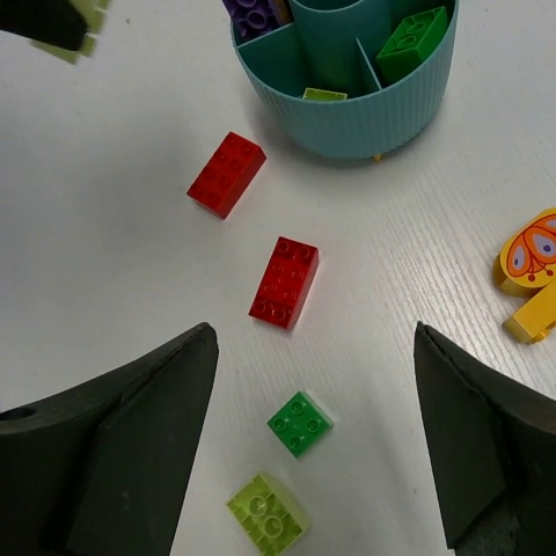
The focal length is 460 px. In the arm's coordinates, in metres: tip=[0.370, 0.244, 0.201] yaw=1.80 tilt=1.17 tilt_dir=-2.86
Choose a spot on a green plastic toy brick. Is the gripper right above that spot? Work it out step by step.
Green plastic toy brick: at (268, 512)
Going straight down, the gripper lands at: (360, 379)
Offset right in the image ≈ -0.059 m
Offset up in the image ≈ -0.086 m
Image right, in the arm's axes = (cos(yaw), sin(yaw)) = (cos(1.80), sin(1.80)) = (-0.227, 0.974)
Image up, in the arm's axes = (-sin(yaw), cos(yaw)) = (-0.974, -0.227)
Move = offset right · image right + offset up · image up = -0.059 · (-0.227, 0.974) + (-0.086) · (-0.974, -0.227) = (0.097, -0.038) m
New position = tip + move = (0.370, 0.244) + (0.097, -0.038) = (0.467, 0.206) m
Distance to move = √(0.097² + (-0.038)²) = 0.104 m
Lined up (within 0.02 m)? 0.104 ≥ 0.02, so no
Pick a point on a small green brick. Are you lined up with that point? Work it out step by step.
Small green brick: at (417, 37)
Going straight down, the gripper lands at: (360, 379)
Offset right in the image ≈ 0.046 m
Offset up in the image ≈ 0.212 m
Image right, in the arm's axes = (cos(yaw), sin(yaw)) = (cos(1.80), sin(1.80)) = (-0.227, 0.974)
Image up, in the arm's axes = (-sin(yaw), cos(yaw)) = (-0.974, -0.227)
Move = offset right · image right + offset up · image up = 0.046 · (-0.227, 0.974) + 0.212 · (-0.974, -0.227) = (-0.217, -0.003) m
New position = tip + move = (0.370, 0.244) + (-0.217, -0.003) = (0.153, 0.241) m
Distance to move = √((-0.217)² + (-0.003)²) = 0.217 m
Lined up (within 0.02 m)? 0.217 ≥ 0.02, so no
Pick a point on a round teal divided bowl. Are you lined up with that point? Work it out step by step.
Round teal divided bowl: at (327, 51)
Going straight down, the gripper lands at: (360, 379)
Offset right in the image ≈ -0.012 m
Offset up in the image ≈ 0.201 m
Image right, in the arm's axes = (cos(yaw), sin(yaw)) = (cos(1.80), sin(1.80)) = (-0.227, 0.974)
Image up, in the arm's axes = (-sin(yaw), cos(yaw)) = (-0.974, -0.227)
Move = offset right · image right + offset up · image up = -0.012 · (-0.227, 0.974) + 0.201 · (-0.974, -0.227) = (-0.193, -0.057) m
New position = tip + move = (0.370, 0.244) + (-0.193, -0.057) = (0.177, 0.187) m
Distance to move = √((-0.193)² + (-0.057)²) = 0.201 m
Lined up (within 0.02 m)? 0.201 ≥ 0.02, so no
